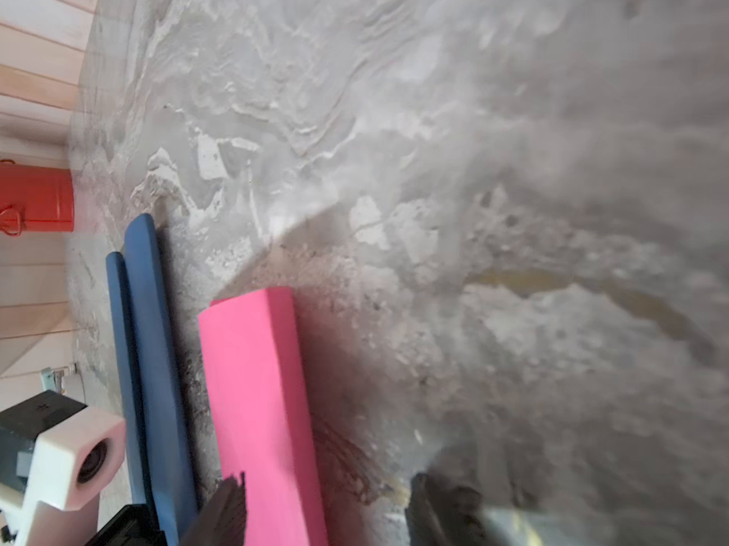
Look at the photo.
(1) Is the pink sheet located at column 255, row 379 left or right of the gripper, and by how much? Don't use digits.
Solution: Left: one inch
